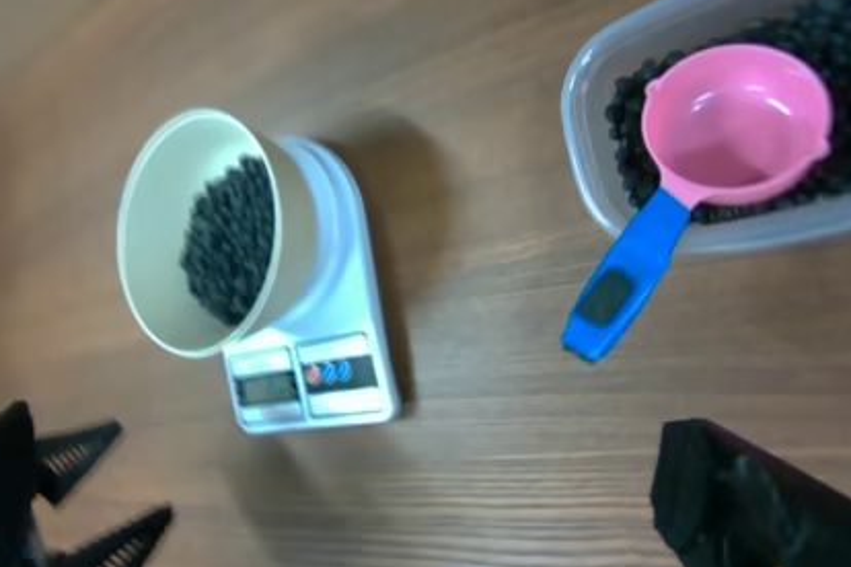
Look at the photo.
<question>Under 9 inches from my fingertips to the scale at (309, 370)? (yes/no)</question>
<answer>No</answer>
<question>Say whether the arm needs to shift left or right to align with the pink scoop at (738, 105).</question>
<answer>Right</answer>
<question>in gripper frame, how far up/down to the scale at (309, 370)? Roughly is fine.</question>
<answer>Down by 10 inches</answer>
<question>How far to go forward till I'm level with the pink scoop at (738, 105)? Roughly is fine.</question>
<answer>Roughly 10 inches</answer>
